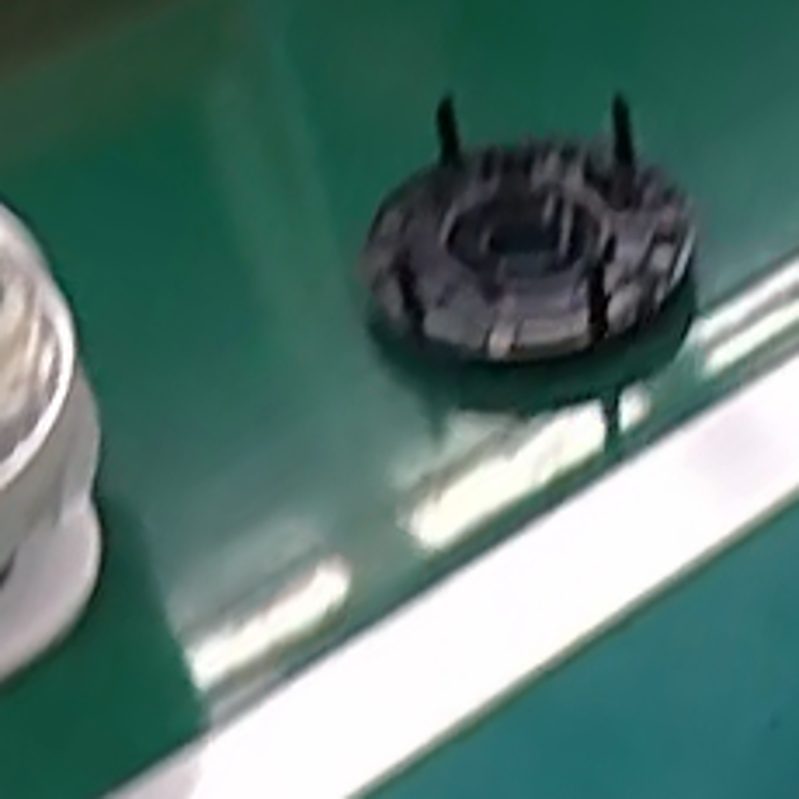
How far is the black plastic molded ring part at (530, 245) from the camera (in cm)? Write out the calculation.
Opposite edges: (365, 239), (696, 237)
Real size ≈ 10.1 cm
Size in pixels = sqrt((696 - 365)^2 + (239 - 237)^2) = 331 px
Focal length ≈ 2050 px
Depth = focal length * real size / size in pixels = 2050 * 10.1 / 331 = 62.6 cm
